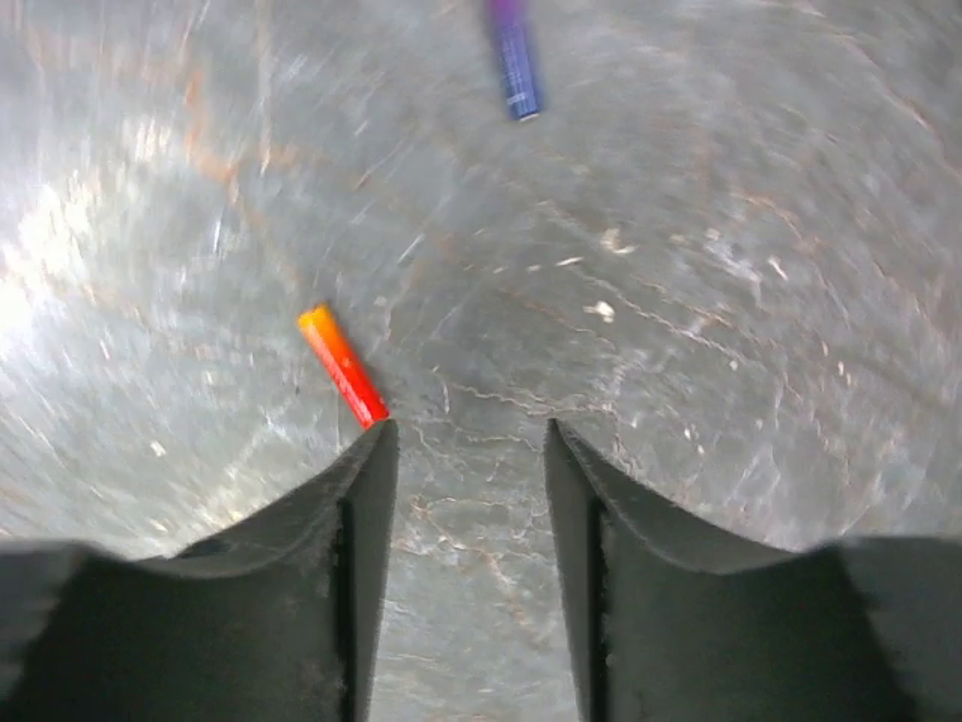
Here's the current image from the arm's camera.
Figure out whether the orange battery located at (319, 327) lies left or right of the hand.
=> Left.
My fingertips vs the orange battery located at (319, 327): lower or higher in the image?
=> Lower.
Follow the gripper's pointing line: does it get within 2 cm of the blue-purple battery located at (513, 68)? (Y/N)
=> N.
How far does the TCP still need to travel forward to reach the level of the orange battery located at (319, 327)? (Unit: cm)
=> 4.5 cm.
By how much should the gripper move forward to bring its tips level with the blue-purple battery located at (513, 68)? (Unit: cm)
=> 10.1 cm.
